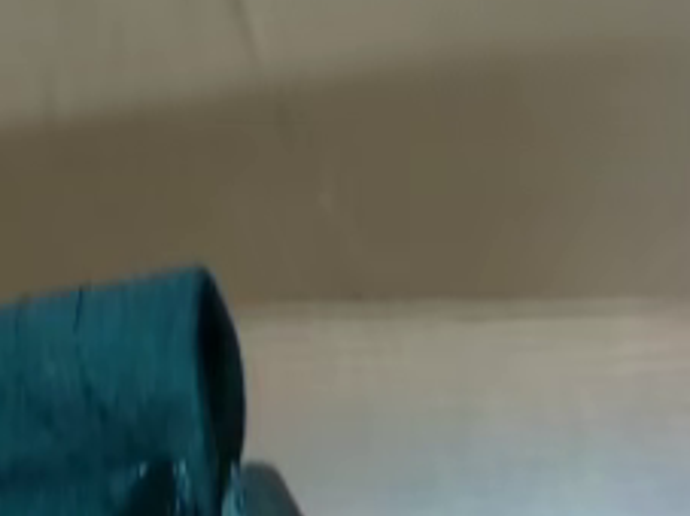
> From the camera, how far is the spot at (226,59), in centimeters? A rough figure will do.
Looks like 41 cm.
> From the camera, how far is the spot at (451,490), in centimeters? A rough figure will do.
Looks like 56 cm.
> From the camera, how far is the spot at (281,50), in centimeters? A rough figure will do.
Looks like 41 cm.
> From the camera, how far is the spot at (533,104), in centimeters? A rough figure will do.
Looks like 43 cm.
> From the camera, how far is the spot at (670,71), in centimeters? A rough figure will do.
Looks like 41 cm.
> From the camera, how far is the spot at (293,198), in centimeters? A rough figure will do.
Looks like 51 cm.
